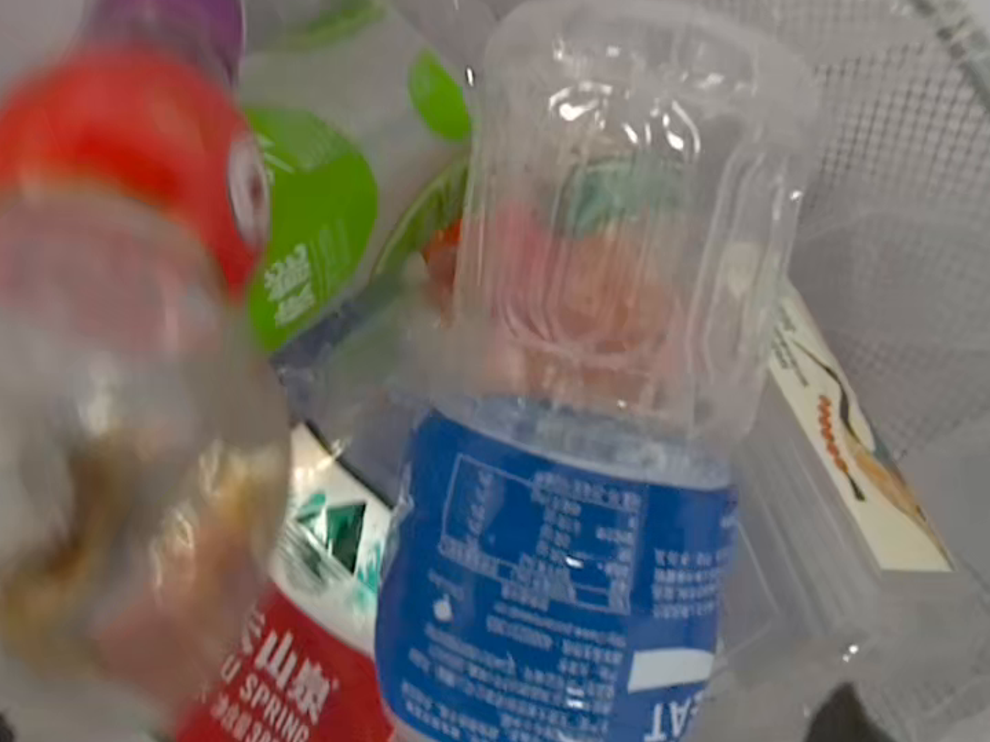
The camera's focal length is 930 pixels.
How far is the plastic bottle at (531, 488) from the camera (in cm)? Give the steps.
Actual size ≈ 6.0 cm
Edge pixels: (407, 466), (734, 525)
Size in the image = √((734 − 407)² + (525 − 466)²) = 332 px
Depth = focal length × actual size / size in the image = 930 × 6.0 / 332 = 16.8 cm
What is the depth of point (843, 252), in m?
0.23
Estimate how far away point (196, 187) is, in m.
0.17
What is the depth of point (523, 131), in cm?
17.2
